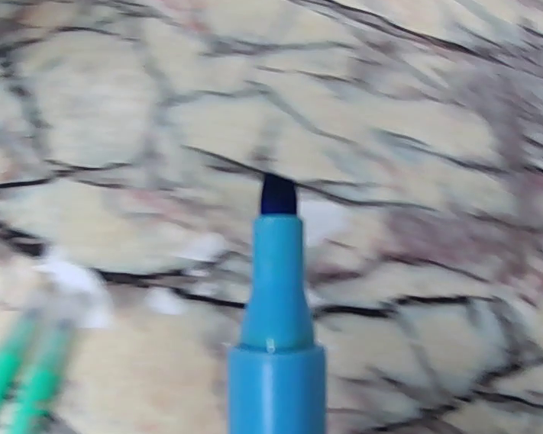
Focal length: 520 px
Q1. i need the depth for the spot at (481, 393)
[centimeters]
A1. around 19.6 centimeters

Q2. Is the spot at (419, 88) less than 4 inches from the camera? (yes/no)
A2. no

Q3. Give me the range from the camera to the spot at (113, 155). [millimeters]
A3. around 265 millimeters

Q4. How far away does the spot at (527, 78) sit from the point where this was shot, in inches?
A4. around 10.4 inches

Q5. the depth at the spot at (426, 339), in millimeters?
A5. around 209 millimeters

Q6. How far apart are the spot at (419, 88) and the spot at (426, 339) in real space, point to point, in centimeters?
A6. around 13.6 centimeters

